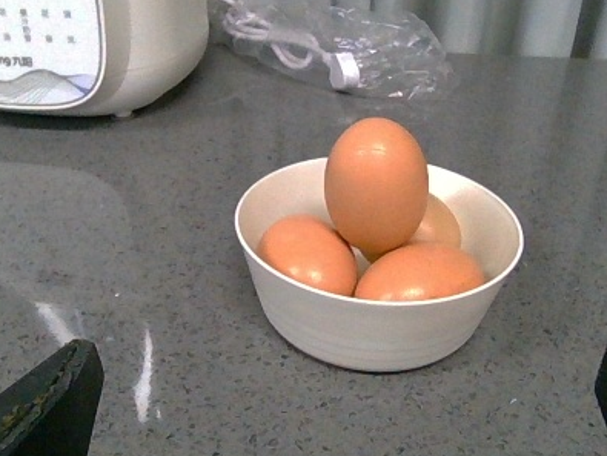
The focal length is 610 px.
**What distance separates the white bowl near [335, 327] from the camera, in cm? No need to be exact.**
Roughly 22 centimeters

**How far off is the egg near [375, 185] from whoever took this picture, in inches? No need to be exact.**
Roughly 9 inches

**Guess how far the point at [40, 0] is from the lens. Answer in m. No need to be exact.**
Roughly 0.39 meters

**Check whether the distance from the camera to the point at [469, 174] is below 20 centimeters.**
No

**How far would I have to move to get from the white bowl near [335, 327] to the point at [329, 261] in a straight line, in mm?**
Roughly 30 millimeters

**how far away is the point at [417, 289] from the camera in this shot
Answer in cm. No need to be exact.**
Roughly 23 centimeters

